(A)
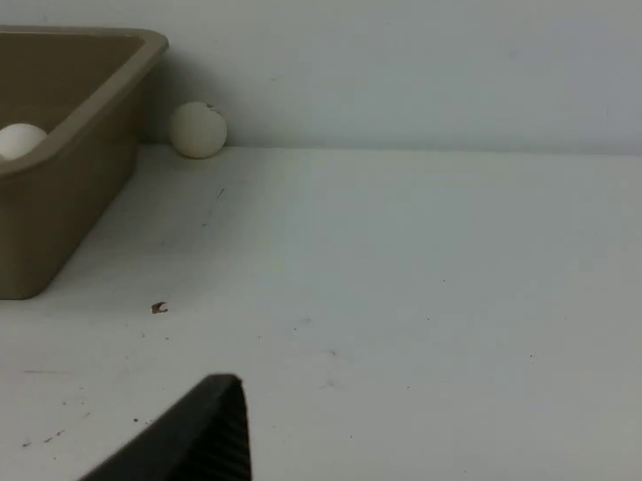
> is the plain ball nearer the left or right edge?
left
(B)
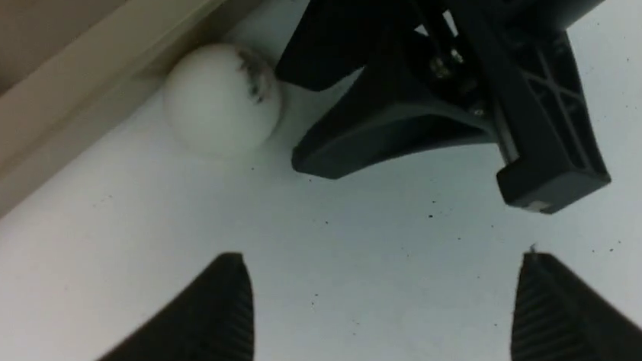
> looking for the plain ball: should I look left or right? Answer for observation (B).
left
